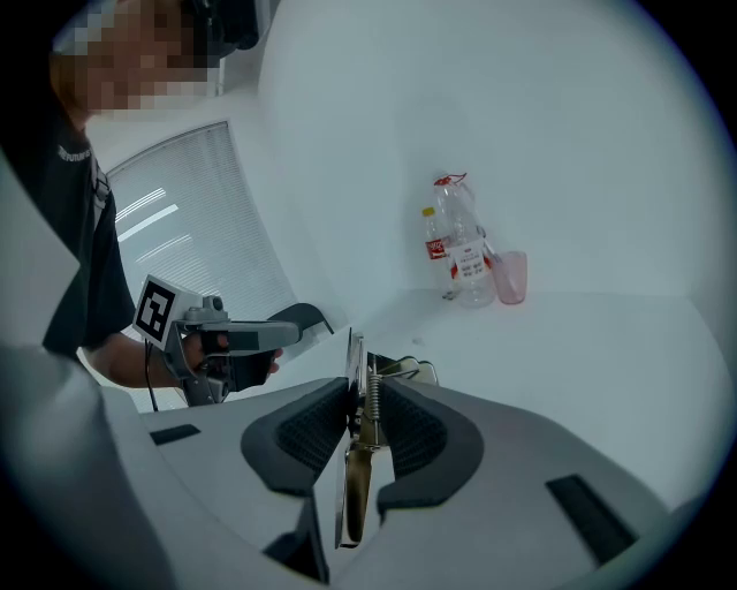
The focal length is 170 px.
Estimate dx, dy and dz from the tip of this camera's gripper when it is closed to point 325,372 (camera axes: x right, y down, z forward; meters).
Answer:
(-0.083, 0.122, 0.251)

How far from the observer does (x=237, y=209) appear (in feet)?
3.211

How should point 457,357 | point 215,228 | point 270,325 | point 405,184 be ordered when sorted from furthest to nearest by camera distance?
point 215,228 > point 405,184 > point 457,357 > point 270,325

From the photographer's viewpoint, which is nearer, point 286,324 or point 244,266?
point 286,324

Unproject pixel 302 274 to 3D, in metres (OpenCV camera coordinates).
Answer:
(-0.445, -0.128, 1.161)

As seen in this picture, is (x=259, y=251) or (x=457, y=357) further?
(x=259, y=251)

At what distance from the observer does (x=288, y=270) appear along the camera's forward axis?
1168 mm

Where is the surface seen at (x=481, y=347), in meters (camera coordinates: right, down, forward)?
(0.192, 0.090, 0.251)

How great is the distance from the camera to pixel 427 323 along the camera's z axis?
15.22 inches

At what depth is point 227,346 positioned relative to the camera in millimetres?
139

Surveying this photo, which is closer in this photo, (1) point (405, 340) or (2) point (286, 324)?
(2) point (286, 324)

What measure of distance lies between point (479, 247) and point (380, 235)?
354 mm

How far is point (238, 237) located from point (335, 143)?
92.1 cm

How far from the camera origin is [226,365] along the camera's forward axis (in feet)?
0.554

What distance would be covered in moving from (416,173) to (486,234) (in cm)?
22.8

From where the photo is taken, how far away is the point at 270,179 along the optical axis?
1.031m

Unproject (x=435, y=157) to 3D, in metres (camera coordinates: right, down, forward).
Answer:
(0.158, -0.310, 0.320)

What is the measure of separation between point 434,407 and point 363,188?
63.3 cm

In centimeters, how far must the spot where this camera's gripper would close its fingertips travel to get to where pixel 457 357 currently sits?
22.3

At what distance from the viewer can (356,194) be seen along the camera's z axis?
58.1 cm

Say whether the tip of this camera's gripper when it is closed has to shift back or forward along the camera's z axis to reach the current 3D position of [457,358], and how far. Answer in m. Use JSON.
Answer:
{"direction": "forward", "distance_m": 0.147}

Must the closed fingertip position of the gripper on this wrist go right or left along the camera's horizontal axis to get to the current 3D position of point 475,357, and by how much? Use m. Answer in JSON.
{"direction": "right", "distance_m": 0.179}

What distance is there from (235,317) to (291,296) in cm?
42.7

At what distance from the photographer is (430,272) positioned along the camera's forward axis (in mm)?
513

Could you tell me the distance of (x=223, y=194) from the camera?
91.7 centimetres

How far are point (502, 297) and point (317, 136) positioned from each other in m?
0.872

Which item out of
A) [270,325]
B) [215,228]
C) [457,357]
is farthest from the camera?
[215,228]
